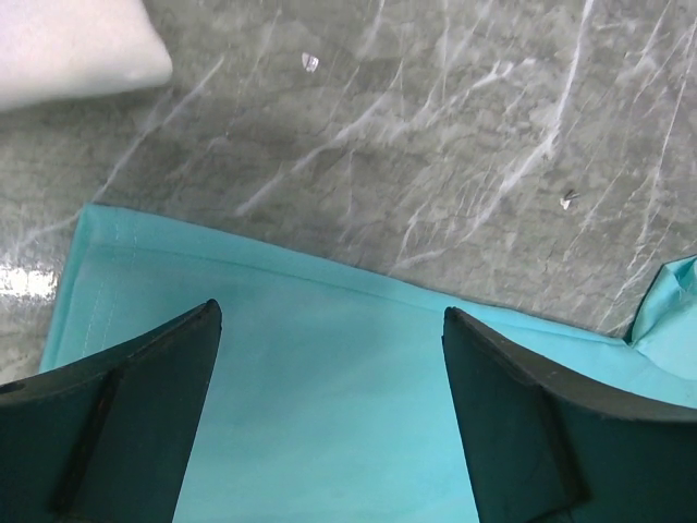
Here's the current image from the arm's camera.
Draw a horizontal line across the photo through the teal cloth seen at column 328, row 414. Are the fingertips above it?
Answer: Yes.
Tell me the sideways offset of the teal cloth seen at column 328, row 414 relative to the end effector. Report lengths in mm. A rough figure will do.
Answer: Left 4 millimeters.
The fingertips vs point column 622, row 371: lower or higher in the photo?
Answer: Higher.
